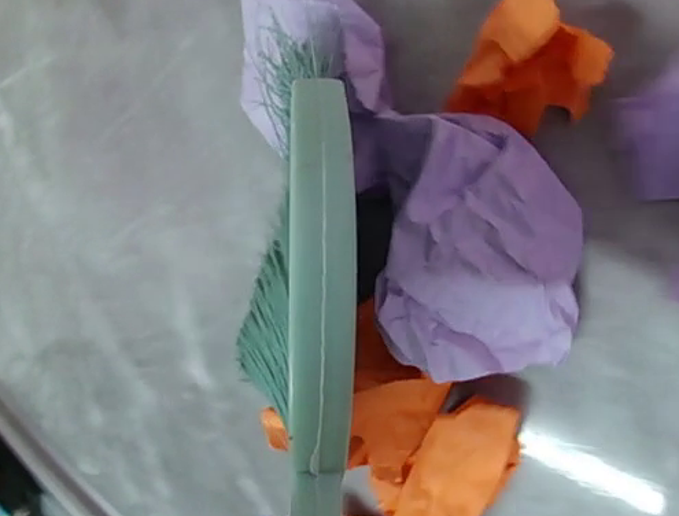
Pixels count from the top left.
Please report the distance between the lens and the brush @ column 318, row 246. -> Roughly 8.0 cm.
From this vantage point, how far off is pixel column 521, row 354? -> Roughly 14.3 cm.
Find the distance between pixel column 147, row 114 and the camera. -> Roughly 21.8 cm.
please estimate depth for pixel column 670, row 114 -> Roughly 12.0 cm.
